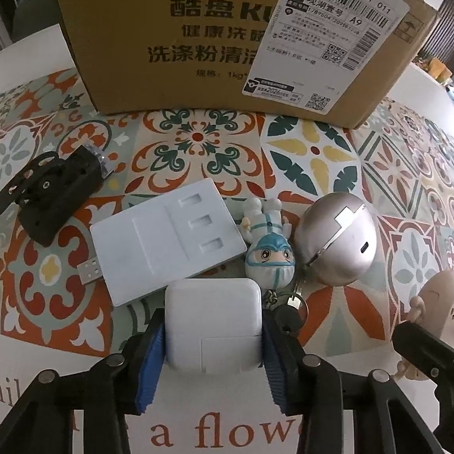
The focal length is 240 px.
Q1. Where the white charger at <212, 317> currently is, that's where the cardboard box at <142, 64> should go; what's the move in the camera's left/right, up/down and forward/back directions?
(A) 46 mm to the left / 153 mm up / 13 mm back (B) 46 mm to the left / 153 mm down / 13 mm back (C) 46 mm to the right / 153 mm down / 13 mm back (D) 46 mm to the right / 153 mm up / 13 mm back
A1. (C)

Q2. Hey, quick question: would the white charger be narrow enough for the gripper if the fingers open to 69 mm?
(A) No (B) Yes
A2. (B)

